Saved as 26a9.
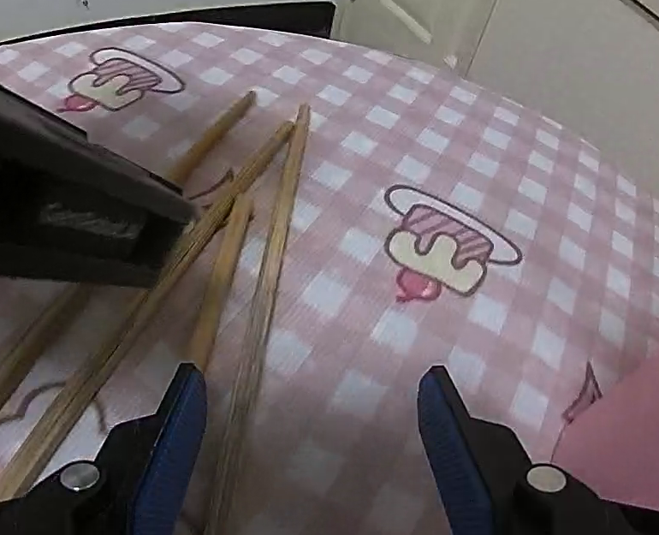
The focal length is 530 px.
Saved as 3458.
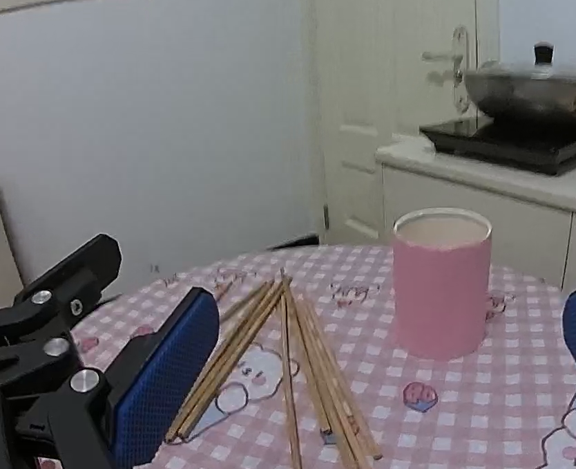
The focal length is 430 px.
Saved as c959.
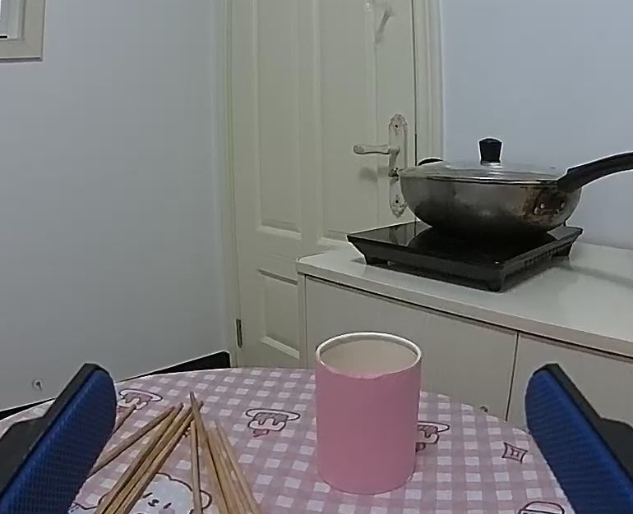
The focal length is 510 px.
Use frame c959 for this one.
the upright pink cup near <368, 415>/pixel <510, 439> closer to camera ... the upright pink cup near <368, 415>
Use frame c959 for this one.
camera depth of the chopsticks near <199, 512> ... 33.5 cm
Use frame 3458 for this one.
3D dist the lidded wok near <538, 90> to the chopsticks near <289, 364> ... 54.4 cm
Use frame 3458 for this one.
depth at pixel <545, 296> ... 37.7 cm
